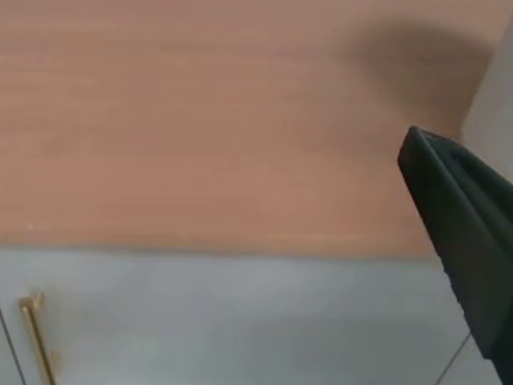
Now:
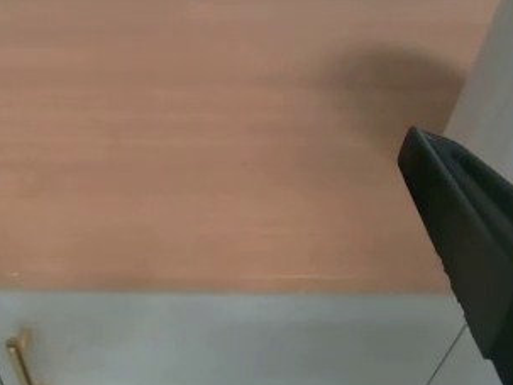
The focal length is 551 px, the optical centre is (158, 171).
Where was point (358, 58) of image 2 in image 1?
[382, 33]
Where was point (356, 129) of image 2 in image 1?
[379, 100]
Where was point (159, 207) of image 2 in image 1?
[177, 170]
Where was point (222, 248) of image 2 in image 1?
[240, 210]
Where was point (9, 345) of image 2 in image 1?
[22, 304]
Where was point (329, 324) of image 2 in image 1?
[348, 295]
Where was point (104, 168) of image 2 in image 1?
[121, 132]
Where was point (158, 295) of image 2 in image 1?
[173, 256]
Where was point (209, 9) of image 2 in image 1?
out of view
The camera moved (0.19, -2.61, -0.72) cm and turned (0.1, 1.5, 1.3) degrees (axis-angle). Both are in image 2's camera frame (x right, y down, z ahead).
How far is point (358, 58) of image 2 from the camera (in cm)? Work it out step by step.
Match in image 1: (382, 33)
Lens distortion: small
Corrected for the turn = (382, 33) rotated by (-0.1, -1.5, -1.3) degrees = (362, 31)
Disparity in y = 31 - 58 = -27 px
Pixels from centre = 31 - 171 = -140 px
Depth = (focal length * move down - pixels from centre * move ahead) / disparity = (551 * (-2.61) - (-140) * (-0.72)) / (-27) = (-1438.11 - 100.8) / (-27) = -1538.91 / (-27) = 57.0 cm
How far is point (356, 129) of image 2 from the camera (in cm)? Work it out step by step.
Match in image 1: (379, 100)
Lens distortion: small
Corrected for the turn = (379, 100) rotated by (-0.1, -1.5, -1.3) degrees = (361, 97)
Disparity in y = 97 - 129 = -32 px
Pixels from centre = 97 - 171 = -74 px
Depth = (focal length * move down - pixels from centre * move ahead) / disparity = (551 * (-2.61) - (-74) * (-0.72)) / (-32) = (-1438.11 - 53.28) / (-32) = -1491.39 / (-32) = 46.6 cm
